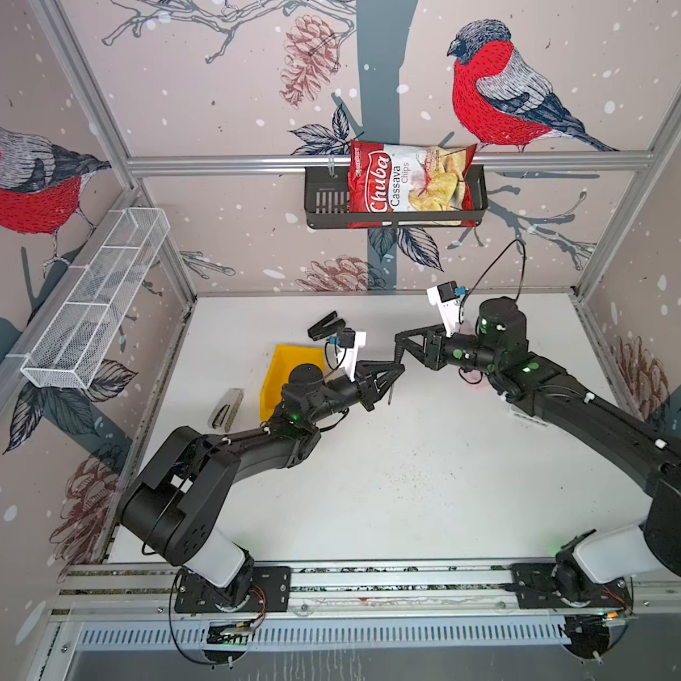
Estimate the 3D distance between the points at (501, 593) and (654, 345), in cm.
66.7
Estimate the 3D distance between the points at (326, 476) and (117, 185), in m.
0.813
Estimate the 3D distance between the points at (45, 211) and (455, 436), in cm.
92.8
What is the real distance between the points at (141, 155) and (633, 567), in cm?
119.5
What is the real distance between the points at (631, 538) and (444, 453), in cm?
42.1
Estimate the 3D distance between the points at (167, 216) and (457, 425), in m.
0.867
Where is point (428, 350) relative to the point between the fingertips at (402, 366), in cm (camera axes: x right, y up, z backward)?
3.9, 3.4, 7.3
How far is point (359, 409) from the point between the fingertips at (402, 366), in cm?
25.1
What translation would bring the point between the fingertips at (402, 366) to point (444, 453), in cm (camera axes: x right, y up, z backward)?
10.6, -20.4, -12.9
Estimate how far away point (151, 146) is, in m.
0.936
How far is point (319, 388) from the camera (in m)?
0.655
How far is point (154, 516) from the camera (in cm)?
45.0
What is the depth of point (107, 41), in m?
0.780
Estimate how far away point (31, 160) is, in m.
0.710
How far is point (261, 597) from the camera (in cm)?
73.3
